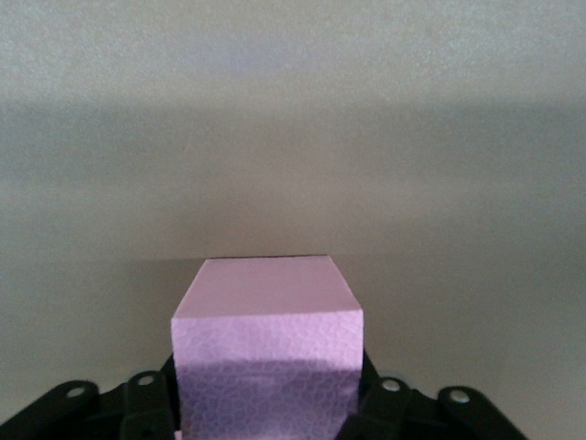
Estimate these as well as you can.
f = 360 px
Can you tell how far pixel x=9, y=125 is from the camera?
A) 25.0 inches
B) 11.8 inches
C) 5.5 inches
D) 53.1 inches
C) 5.5 inches
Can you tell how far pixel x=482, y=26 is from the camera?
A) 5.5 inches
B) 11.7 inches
A) 5.5 inches
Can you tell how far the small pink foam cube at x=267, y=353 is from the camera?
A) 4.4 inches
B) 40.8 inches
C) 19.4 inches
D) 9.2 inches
A) 4.4 inches
